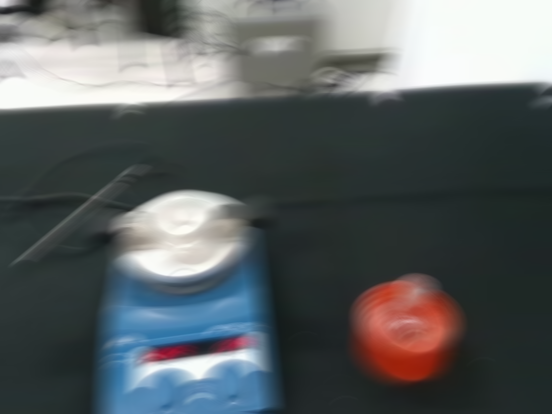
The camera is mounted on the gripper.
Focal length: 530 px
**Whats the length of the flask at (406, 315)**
about 0.072 m

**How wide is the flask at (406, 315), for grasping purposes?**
about 0.043 m

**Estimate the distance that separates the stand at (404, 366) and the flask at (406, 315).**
about 0.050 m

